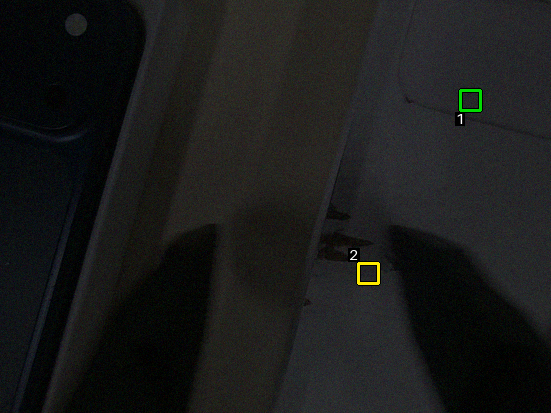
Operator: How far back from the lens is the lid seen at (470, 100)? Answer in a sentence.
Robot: The lid seen at (470, 100) sits 10.9 cm from the camera.
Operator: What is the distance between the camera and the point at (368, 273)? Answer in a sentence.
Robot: The distance from the camera to the point at (368, 273) is 11.1 cm.
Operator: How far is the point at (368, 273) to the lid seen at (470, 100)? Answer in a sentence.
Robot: As the crow flies, the point at (368, 273) to the lid seen at (470, 100) is 6.4 cm.
